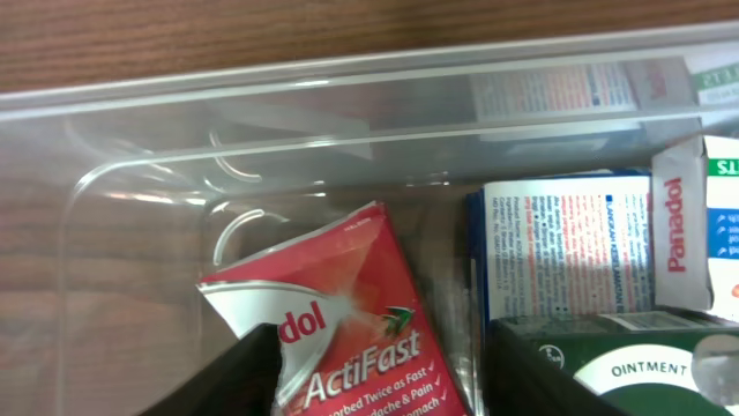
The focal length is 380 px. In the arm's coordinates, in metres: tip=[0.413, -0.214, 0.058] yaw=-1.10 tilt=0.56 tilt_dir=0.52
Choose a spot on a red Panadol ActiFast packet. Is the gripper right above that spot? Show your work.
Red Panadol ActiFast packet: pixel (325, 284)
Where the gripper would land: (371, 323)
Error right in the picture ~ -0.015 m
Error up in the picture ~ 0.011 m
Picture right, in the arm's axes = (cos(yaw), sin(yaw)) = (cos(-1.10), sin(-1.10)) = (0.454, -0.891)
Picture up, in the arm's axes = (-sin(yaw), cos(yaw)) = (0.891, 0.454)
Move = error right * picture right + error up * picture up = -0.015 * (0.454, -0.891) + 0.011 * (0.891, 0.454) = (0.003, 0.018) m
New position = tip + move = (0.413, -0.214) + (0.003, 0.018) = (0.416, -0.196) m
Distance to move = sqrt(0.003**2 + 0.018**2) = 0.018 m
Lined up (within 0.02 m)? 0.018 < 0.02, so yes
